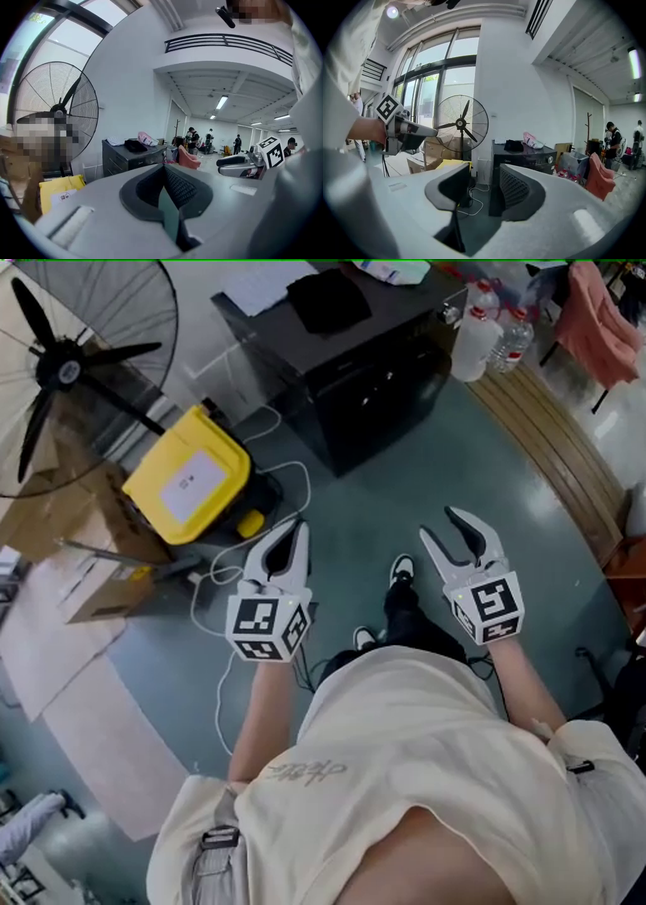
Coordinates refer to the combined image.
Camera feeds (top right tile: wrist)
The picture puts pixel x=485, y=139 at a depth of 1.30 meters.
The Euclidean distance from pixel x=478, y=176 to the washing machine seen at x=524, y=154 measures 0.97 meters.
From the viewpoint of this photo, the washing machine seen at x=524, y=154 is 0.53 meters away.
The distance from the camera to pixel x=486, y=119 is 1.04 meters.
Seen from the camera, pixel x=458, y=123 lies at a depth of 0.95 meters.
From pixel x=506, y=131 to pixel x=452, y=75 it is 1.76 meters.
